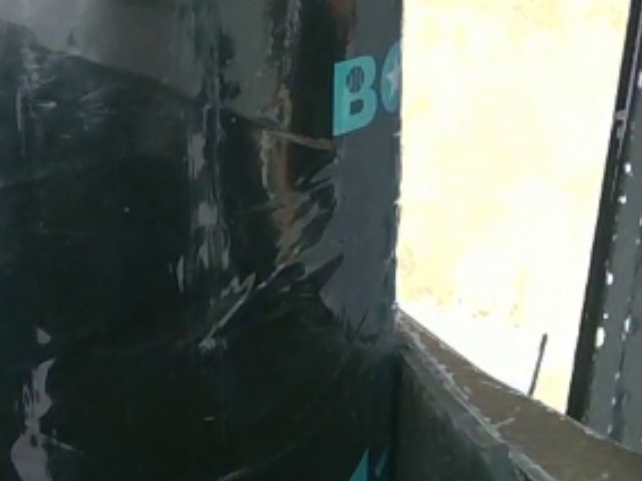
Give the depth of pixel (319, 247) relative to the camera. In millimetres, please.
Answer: 94 millimetres
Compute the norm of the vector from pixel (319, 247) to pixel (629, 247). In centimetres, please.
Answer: 29.3 centimetres
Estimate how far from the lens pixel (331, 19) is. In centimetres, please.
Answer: 8.6 centimetres
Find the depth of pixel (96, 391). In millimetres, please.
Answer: 88 millimetres
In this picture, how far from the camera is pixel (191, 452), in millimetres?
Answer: 93 millimetres
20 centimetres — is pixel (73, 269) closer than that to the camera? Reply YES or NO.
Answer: YES
